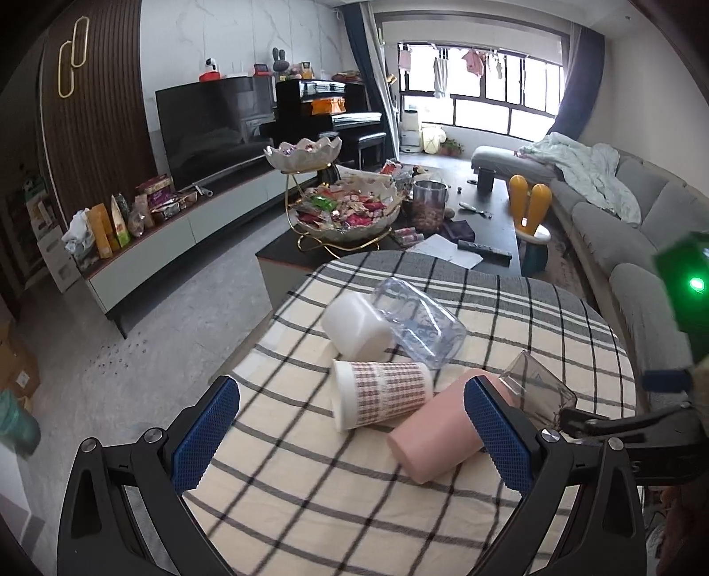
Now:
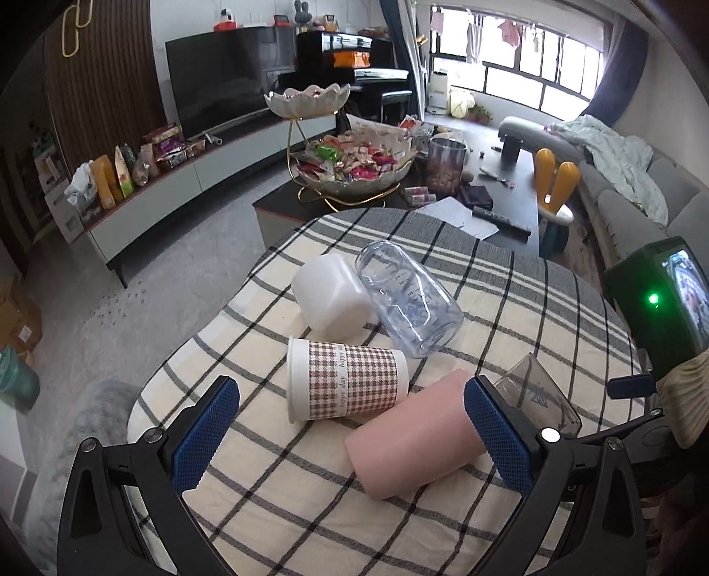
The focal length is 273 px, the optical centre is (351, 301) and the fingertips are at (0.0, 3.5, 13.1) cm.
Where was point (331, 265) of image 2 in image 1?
[353, 301]
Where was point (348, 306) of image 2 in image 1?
[373, 333]
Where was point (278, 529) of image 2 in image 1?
[338, 530]
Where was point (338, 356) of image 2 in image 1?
[376, 370]
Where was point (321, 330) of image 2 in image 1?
[352, 356]
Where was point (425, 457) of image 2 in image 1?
[453, 442]
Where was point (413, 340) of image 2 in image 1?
[427, 356]
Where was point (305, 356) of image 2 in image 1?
[350, 372]
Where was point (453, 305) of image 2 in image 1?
[457, 324]
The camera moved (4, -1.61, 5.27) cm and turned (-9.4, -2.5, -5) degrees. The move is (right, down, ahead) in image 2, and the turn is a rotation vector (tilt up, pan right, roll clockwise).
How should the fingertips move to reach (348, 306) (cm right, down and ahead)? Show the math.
Same point in image 1: (373, 333)
Lens distortion: small
Without the rotation = (373, 333) rotated by (9.4, 2.5, 5) degrees = (384, 290)
Shift in x = 384 - 348 = 36 px
Pixels from centre = 384 - 351 = 33 px
Depth = (focal length * move right - pixels from centre * move ahead) / shift = (273 * 4 - 33 * 5.27) / 36 = (1092 - 173.91) / 36 = 918.09 / 36 = 25.5 cm
Right of the camera = (x - centre x) * depth / focal length = (348 - 351) * 25.5 / 273 = -0.3 cm
Down from the camera = (y - centre y) * depth / focal length = (306 - 301) * 25.5 / 273 = 0.5 cm
Offset = (right, down, depth) - fingertips = (-0.3, 0.5, 25.5) - (0.0, 3.5, 13.1) = (-0.3, -3.0, 12.4) cm
Between the fingers? no
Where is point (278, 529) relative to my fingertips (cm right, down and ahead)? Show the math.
Same point in image 1: (338, 530)
Lens distortion: too large to triangulate
Depth: about 16.0 cm
Right of the camera: about -6.0 cm
Down from the camera: about 18.9 cm
Offset = (right, down, depth) - fingertips = (-6.0, 18.9, 16.0) - (0.0, 3.5, 13.1) = (-6.0, 15.4, 2.9) cm
Between the fingers? no
